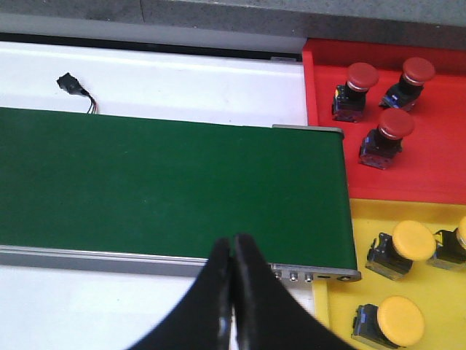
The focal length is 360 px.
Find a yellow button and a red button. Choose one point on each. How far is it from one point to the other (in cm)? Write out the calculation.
Yellow button: at (400, 319), depth ~ 28.5 cm
Red button: at (362, 76), depth ~ 42.0 cm
Offset in the image plane ~ 22.7 cm
Depth offset = 42.0 - 28.5 = 13.5 cm
Distance = sqrt(offset in the image plane**2 + depth offset**2) = sqrt(22.7**2 + 13.5**2) = 26.4 cm
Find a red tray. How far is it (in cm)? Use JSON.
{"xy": [427, 173], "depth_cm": 44.4}
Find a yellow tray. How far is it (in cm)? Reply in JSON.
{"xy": [437, 289], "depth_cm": 37.0}
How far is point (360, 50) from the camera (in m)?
0.500
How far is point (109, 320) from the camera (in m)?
0.345
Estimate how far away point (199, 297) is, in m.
0.079
